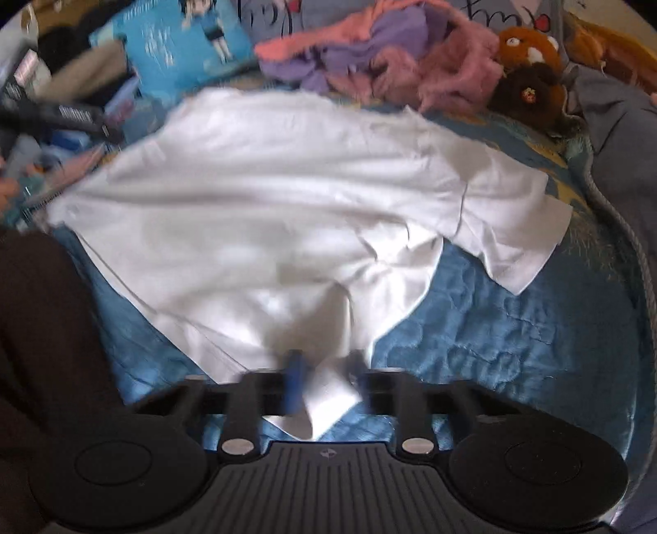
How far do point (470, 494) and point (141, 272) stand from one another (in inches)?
9.78

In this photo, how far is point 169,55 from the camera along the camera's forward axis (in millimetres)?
506

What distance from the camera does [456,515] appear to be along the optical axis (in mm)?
38

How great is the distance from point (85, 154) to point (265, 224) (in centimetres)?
50.8

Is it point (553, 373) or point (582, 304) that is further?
point (582, 304)

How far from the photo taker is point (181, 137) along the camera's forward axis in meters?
0.325

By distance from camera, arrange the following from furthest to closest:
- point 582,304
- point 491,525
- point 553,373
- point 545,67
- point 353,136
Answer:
point 545,67 > point 353,136 > point 582,304 > point 553,373 > point 491,525

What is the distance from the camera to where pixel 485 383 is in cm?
16.5

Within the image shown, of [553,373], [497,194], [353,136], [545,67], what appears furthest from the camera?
[545,67]

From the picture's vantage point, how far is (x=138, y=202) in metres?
0.248

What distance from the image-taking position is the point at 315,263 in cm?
18.9

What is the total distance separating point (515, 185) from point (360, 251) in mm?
174

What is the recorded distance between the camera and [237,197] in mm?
244

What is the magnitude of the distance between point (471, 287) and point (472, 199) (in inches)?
3.07

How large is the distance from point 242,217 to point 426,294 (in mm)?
150

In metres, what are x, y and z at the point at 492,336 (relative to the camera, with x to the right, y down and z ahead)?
(0.109, 0.034, 0.182)

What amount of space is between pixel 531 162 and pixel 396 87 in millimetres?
229

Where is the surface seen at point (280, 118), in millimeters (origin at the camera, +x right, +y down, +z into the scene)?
(-60, -202, 326)

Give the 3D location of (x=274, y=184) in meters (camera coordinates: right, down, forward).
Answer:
(-0.047, -0.086, 0.247)

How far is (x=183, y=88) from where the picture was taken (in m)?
0.593

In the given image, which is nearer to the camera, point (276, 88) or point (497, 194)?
point (497, 194)

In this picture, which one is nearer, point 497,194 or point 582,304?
point 582,304

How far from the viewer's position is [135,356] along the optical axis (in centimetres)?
18.0
